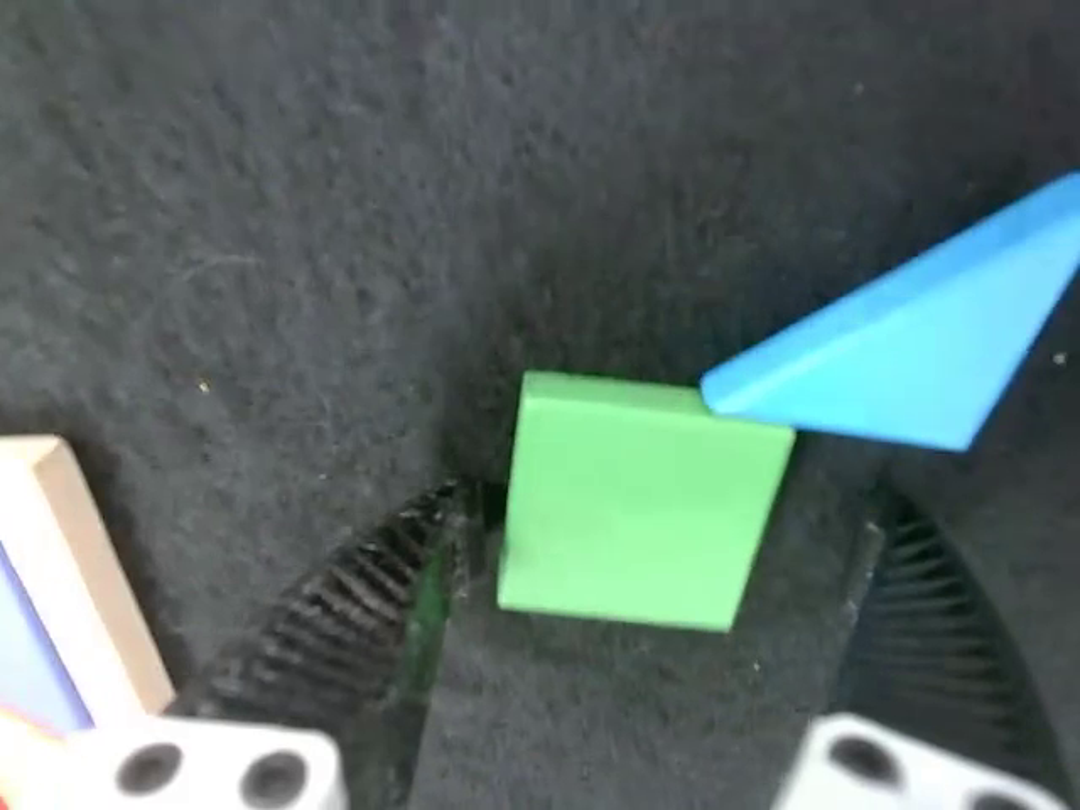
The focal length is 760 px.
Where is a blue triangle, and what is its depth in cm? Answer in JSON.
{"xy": [908, 361], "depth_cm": 9.4}
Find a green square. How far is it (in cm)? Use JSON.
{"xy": [643, 493], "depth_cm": 10.4}
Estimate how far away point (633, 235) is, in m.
0.10
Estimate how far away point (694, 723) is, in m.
0.14
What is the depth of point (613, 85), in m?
0.09
